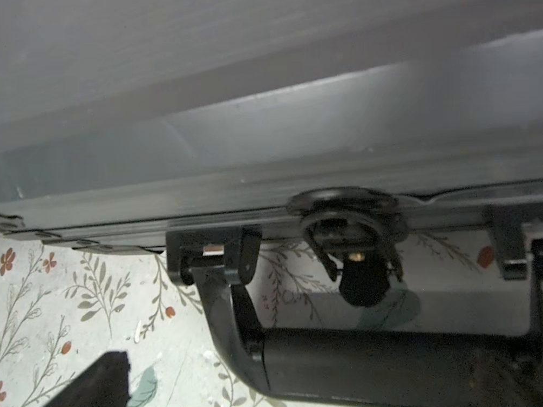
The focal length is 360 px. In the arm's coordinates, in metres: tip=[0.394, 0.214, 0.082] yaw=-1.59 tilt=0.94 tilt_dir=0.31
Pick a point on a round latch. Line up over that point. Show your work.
Round latch: at (352, 238)
Where the gripper would land: (351, 365)
Offset right in the picture ~ 0.013 m
Offset up in the picture ~ 0.034 m
Picture right, in the arm's axes = (cos(yaw), sin(yaw)) = (cos(-1.59), sin(-1.59)) = (-0.019, -1.000)
Picture up, in the arm's axes = (-sin(yaw), cos(yaw)) = (1.000, -0.019)
Move = offset right * picture right + offset up * picture up = 0.013 * (-0.019, -1.000) + 0.034 * (1.000, -0.019) = (0.034, -0.014) m
New position = tip + move = (0.394, 0.214) + (0.034, -0.014) = (0.428, 0.200) m
Distance to move = sqrt(0.034**2 + (-0.014)**2) = 0.037 m
Lined up to begin with (within 0.02 m)? 0.037 >= 0.02, so no
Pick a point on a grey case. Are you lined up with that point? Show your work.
Grey case: at (346, 20)
Where the gripper would land: (351, 365)
Offset right in the picture ~ 0.027 m
Offset up in the picture ~ 0.069 m
Picture right, in the arm's axes = (cos(yaw), sin(yaw)) = (cos(-1.59), sin(-1.59)) = (-0.019, -1.000)
Picture up, in the arm's axes = (-sin(yaw), cos(yaw)) = (1.000, -0.019)
Move = offset right * picture right + offset up * picture up = 0.027 * (-0.019, -1.000) + 0.069 * (1.000, -0.019) = (0.068, -0.028) m
New position = tip + move = (0.394, 0.214) + (0.068, -0.028) = (0.462, 0.186) m
Distance to move = sqrt(0.068**2 + (-0.028)**2) = 0.074 m
Lined up (within 0.02 m)? 0.074 >= 0.02, so no
